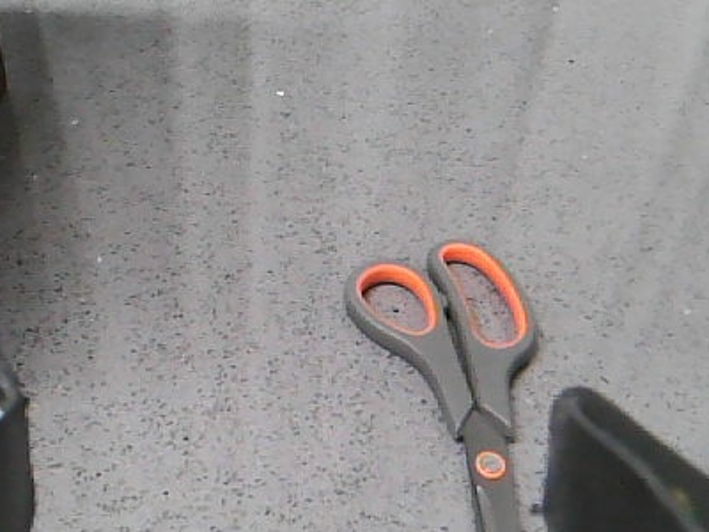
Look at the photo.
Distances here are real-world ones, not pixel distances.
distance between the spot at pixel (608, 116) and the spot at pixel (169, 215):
10.4 inches
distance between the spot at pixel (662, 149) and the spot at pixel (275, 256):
9.1 inches
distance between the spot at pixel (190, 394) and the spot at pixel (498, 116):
10.2 inches
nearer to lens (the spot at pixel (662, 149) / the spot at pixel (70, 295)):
The spot at pixel (70, 295)
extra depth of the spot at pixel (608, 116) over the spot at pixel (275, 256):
4.4 inches
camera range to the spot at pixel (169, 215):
16.3 inches
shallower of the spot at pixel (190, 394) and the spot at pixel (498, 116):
The spot at pixel (190, 394)
